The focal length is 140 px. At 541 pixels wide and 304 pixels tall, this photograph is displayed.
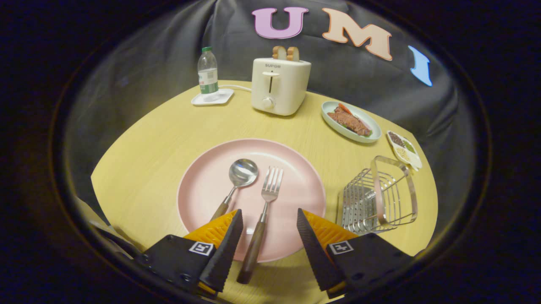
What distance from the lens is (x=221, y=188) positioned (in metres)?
0.200

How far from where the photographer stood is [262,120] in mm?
343

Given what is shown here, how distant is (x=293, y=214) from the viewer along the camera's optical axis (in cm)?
17.9

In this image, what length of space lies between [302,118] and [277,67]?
175 mm

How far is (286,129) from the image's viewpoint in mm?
325

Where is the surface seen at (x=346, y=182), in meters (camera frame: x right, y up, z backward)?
(0.138, -0.055, -0.234)

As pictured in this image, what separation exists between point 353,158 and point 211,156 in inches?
11.47

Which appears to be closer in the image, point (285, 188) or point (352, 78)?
point (285, 188)

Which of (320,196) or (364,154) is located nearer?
(320,196)

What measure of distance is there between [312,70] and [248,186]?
0.638 m

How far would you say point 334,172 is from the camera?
0.249 m

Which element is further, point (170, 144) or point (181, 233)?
point (170, 144)

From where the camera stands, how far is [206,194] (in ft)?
0.617

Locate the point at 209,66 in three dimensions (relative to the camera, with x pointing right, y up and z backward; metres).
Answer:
(-0.193, 0.315, -0.295)

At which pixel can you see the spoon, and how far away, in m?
(235,184), 0.203 m

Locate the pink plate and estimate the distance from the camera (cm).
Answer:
(296, 185), 21.1 cm

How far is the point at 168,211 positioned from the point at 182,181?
7.6 cm

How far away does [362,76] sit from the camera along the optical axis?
0.418 meters

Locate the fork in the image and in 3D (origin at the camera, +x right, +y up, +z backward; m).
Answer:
(263, 219), at (-0.014, -0.091, -0.161)

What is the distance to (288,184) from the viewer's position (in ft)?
0.701

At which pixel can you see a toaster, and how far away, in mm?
(279, 85), 279 mm

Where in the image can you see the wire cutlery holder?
(377, 196)
